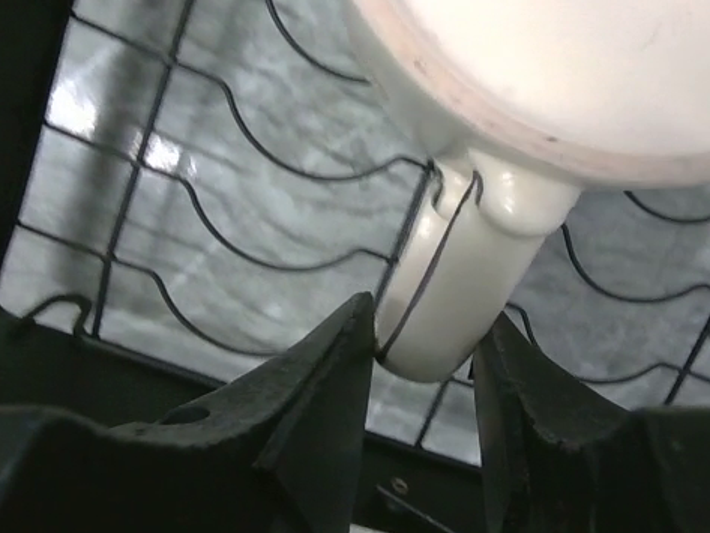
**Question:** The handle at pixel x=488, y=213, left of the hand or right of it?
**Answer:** Hmm, right.

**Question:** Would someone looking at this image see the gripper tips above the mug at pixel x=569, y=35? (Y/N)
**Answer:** N.

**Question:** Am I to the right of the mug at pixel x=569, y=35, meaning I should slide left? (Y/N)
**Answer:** N

